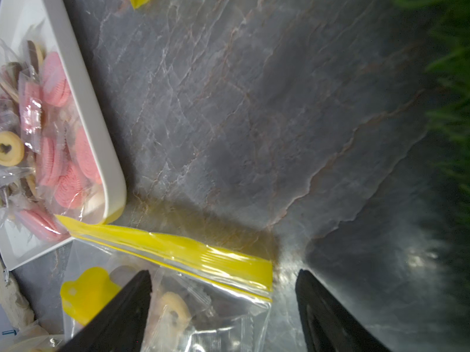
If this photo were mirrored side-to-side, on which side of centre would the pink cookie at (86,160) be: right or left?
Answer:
Right
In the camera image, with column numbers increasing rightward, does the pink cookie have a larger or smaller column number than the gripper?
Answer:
Smaller
